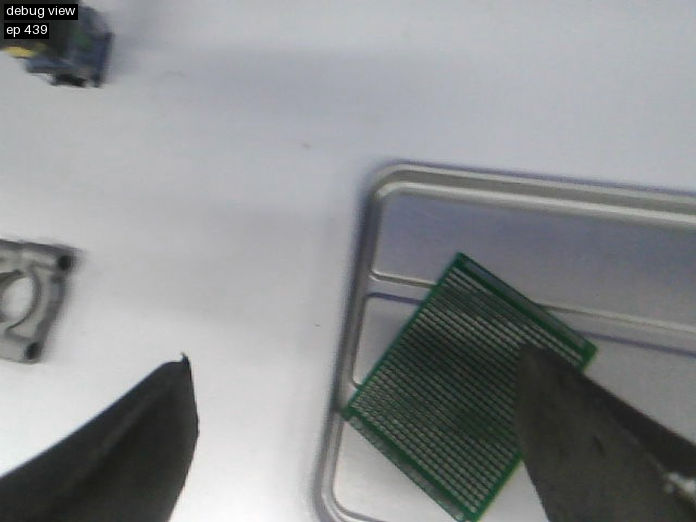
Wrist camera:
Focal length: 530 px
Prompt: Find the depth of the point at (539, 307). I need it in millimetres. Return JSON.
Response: {"estimate_mm": 204}

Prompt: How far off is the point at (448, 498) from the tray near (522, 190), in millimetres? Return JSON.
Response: {"estimate_mm": 120}

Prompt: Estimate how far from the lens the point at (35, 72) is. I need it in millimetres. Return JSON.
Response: {"estimate_mm": 263}

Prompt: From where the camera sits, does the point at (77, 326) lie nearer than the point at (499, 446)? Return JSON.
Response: {"estimate": false}

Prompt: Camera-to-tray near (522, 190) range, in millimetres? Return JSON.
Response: {"estimate_mm": 216}

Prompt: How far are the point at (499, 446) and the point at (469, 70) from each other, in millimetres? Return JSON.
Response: {"estimate_mm": 156}

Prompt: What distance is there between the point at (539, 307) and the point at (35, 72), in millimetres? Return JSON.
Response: {"estimate_mm": 256}

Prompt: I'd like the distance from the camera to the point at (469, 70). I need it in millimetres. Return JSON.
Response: {"estimate_mm": 238}

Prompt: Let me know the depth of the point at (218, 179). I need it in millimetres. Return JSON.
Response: {"estimate_mm": 248}

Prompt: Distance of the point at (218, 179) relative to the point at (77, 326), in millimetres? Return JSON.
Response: {"estimate_mm": 90}

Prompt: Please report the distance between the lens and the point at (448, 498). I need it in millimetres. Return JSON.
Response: {"estimate_mm": 192}

